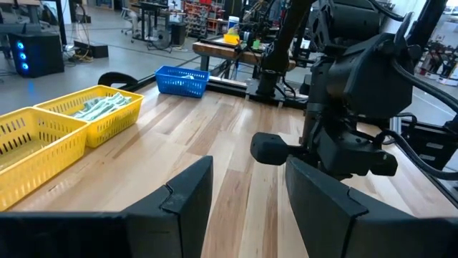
[request] What's the forward offset of the yellow bin at 41,135 from the fingertips along the tool axis?
[reply] roughly 253 mm
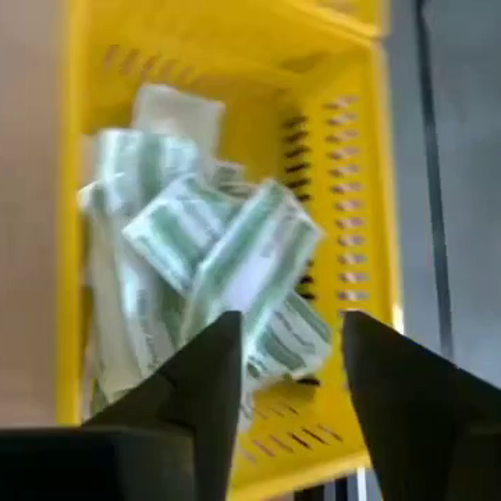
[request] What's the forward offset of the green-white strip packet at 144,159 from the fingertips along the tool axis?
[reply] roughly 43 mm
